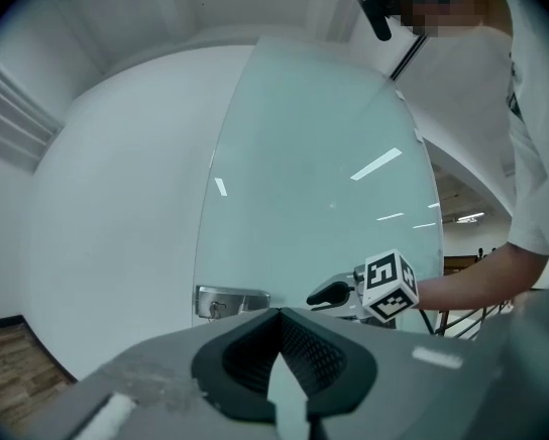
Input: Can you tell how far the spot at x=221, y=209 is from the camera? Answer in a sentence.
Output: Its depth is about 354 mm.
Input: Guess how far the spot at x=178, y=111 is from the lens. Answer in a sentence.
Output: It's roughly 370 mm from the lens.
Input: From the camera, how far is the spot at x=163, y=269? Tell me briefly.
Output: Approximately 306 mm.
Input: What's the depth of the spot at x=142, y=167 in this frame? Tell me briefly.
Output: Close to 336 mm.
